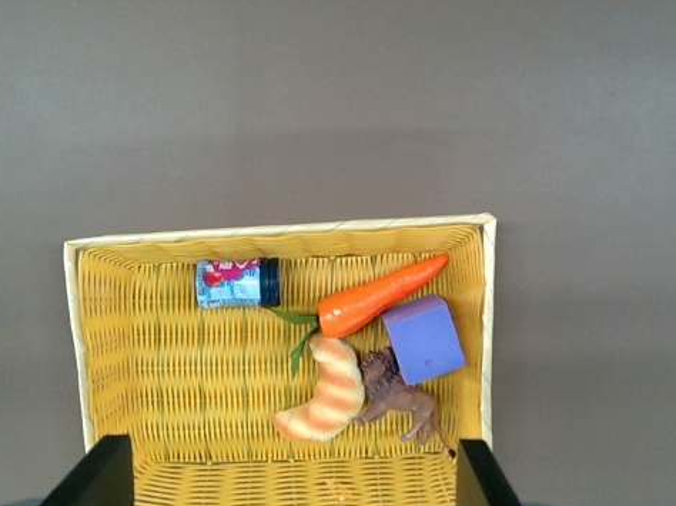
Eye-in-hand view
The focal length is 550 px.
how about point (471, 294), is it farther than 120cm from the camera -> No.
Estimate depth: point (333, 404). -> ~54.2cm.
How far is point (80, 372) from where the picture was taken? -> ~51.0cm.
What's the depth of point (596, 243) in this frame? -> ~56.2cm.
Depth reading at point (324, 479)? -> ~56.3cm.
